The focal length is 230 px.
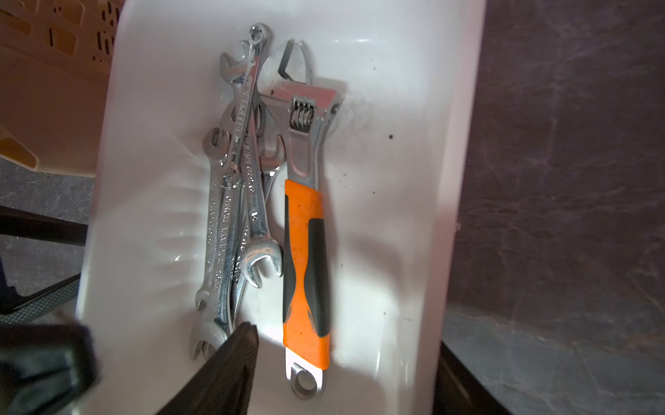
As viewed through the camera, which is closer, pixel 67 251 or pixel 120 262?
pixel 120 262

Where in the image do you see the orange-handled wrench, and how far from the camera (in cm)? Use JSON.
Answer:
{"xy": [305, 258], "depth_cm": 13.0}

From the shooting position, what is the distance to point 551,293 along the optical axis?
11.1 cm

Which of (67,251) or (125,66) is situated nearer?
(125,66)

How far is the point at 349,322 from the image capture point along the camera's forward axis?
13.3cm

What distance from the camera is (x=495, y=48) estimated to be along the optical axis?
0.411 feet

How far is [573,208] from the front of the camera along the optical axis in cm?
11.1

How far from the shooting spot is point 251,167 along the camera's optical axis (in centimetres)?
15.1

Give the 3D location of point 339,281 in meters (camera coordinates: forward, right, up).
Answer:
(0.137, 0.006, -0.042)

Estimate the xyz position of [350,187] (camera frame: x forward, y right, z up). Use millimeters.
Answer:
(137, 13, 9)

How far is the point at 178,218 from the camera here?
15.1 cm

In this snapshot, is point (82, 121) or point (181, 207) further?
point (82, 121)

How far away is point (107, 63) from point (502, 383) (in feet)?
1.089

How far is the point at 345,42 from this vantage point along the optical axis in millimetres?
140

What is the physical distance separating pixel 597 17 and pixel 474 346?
16.3 centimetres

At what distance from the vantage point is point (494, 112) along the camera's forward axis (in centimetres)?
12.3

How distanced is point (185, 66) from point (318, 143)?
0.296ft

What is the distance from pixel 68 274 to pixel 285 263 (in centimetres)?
24.1
